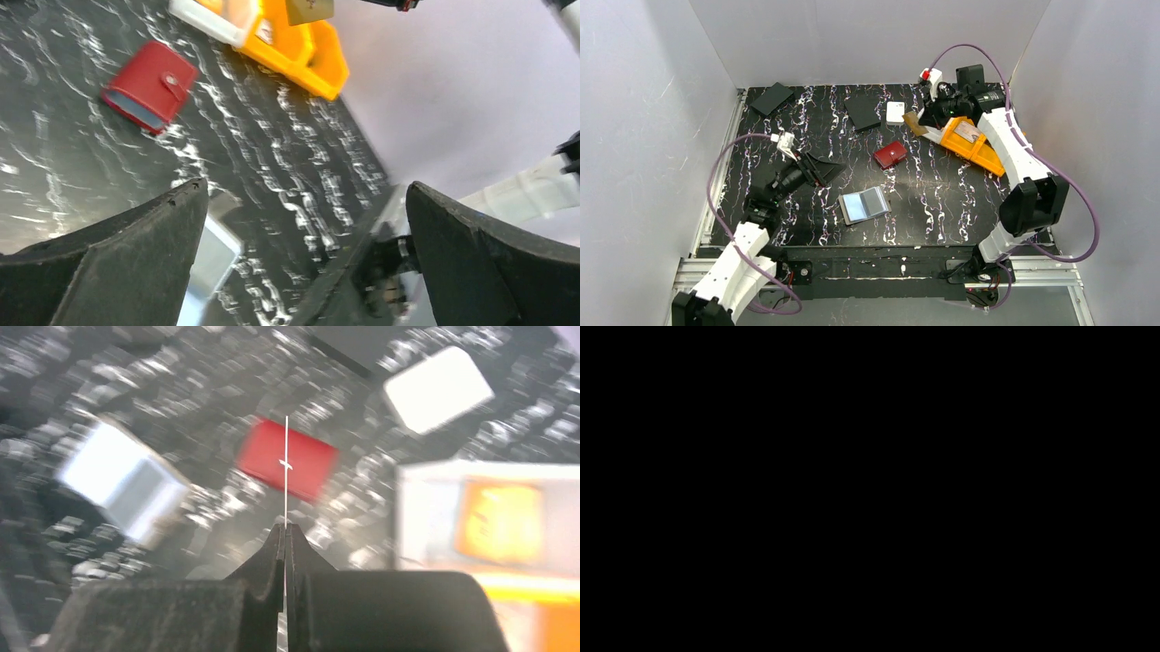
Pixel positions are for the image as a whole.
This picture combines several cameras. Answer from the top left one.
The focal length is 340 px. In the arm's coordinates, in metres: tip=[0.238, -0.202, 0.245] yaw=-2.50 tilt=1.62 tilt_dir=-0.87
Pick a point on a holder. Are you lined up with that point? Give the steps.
Holder: at (213, 254)
Where the gripper would land, going straight down: (79, 303)
Offset right in the image ≈ 0.093 m
Offset up in the image ≈ 0.066 m
Image right, in the arm's axes = (cos(yaw), sin(yaw)) = (cos(-2.50), sin(-2.50)) = (-0.801, -0.598)
Image up, in the arm's axes = (-sin(yaw), cos(yaw)) = (0.598, -0.801)
Move = offset right × image right + offset up × image up = 0.093 × (-0.801, -0.598) + 0.066 × (0.598, -0.801) = (-0.035, -0.108) m
New position = tip + move = (0.238, -0.202) + (-0.035, -0.108) = (0.203, -0.310) m
Distance to move = √((-0.035)² + (-0.108)²) = 0.114 m
Lined up (within 0.02 m)? 0.114 ≥ 0.02, so no
